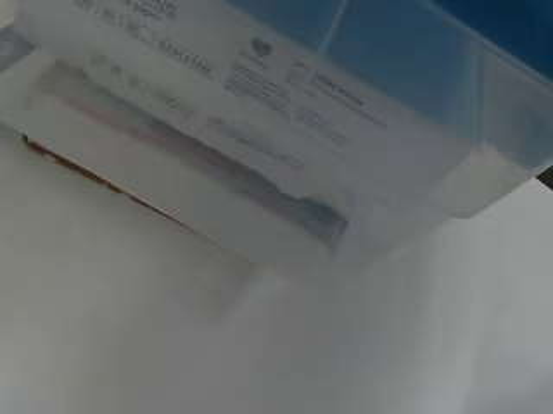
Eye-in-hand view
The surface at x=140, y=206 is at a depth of 30.1 centimetres.
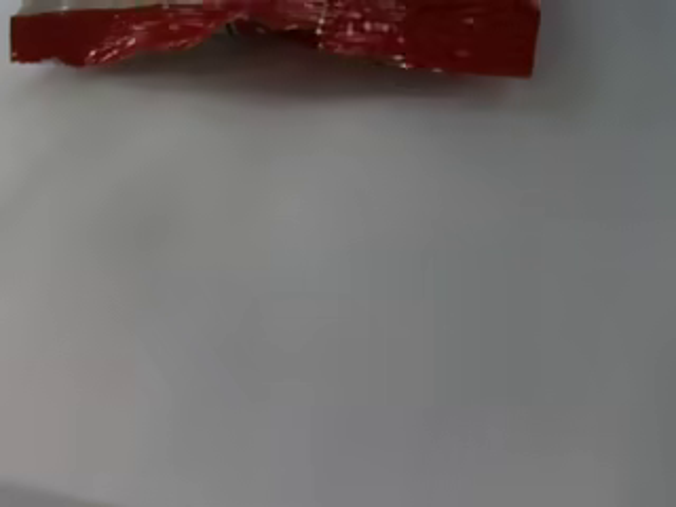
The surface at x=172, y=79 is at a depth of 12.3 centimetres.
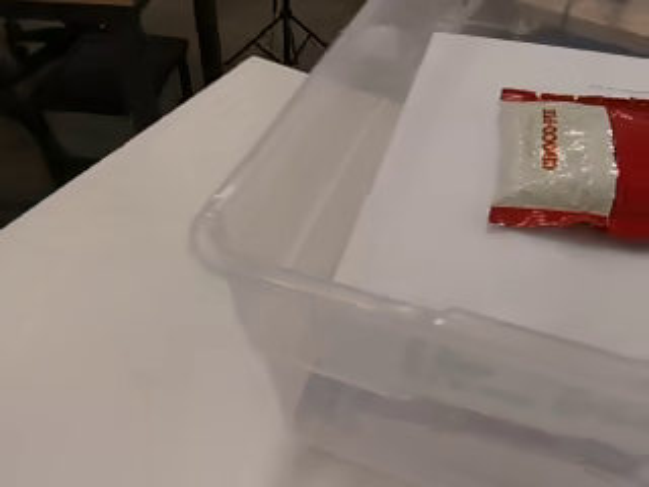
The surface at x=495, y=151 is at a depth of 35.1 centimetres.
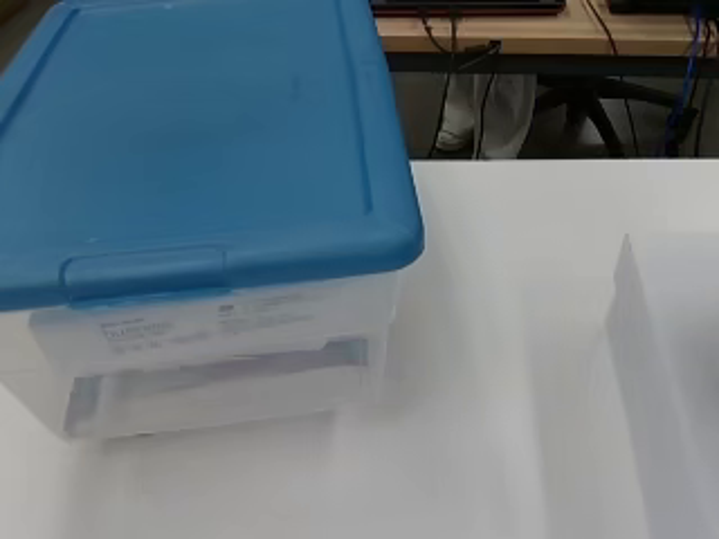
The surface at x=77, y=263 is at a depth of 35.5 centimetres.
